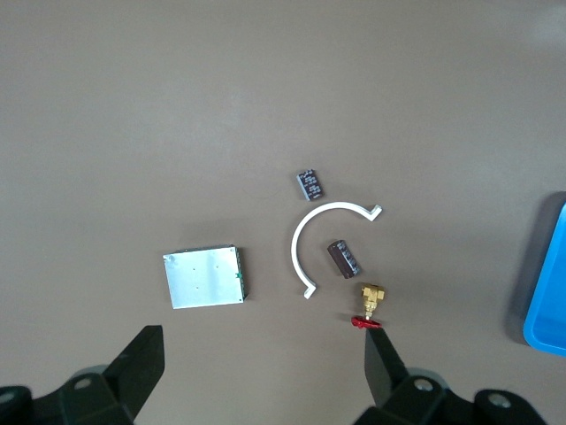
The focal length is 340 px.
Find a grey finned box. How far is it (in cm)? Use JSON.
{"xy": [203, 274], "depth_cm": 59.2}
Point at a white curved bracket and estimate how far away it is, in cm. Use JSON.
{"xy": [372, 214], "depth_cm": 56.4}
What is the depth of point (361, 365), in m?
0.62
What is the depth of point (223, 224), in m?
0.62
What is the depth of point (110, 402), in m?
0.09
